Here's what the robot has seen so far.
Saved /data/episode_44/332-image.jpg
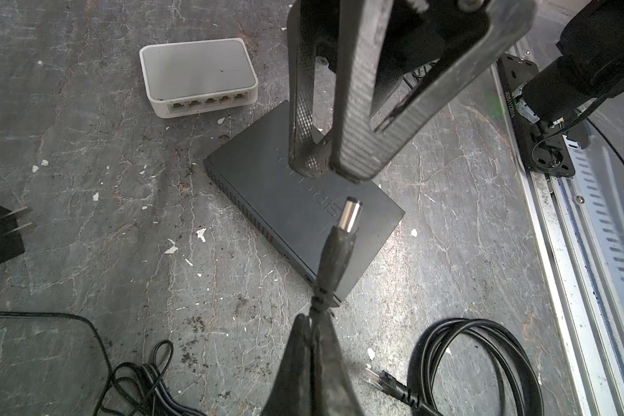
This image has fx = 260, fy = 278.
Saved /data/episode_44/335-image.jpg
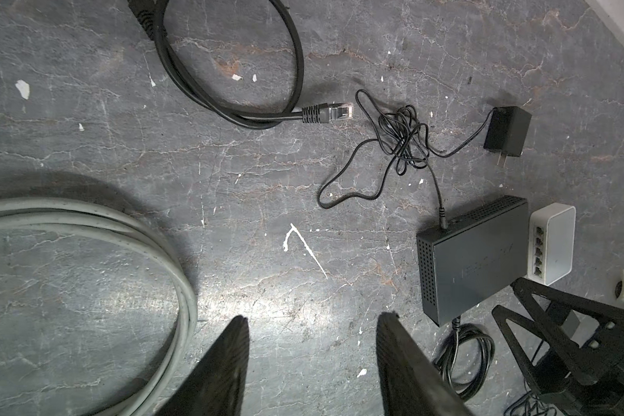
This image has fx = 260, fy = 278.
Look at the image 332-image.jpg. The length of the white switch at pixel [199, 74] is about 104 mm.
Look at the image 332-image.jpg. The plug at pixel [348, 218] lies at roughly 79 mm from the camera.
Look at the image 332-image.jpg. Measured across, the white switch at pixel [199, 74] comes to 74 mm.
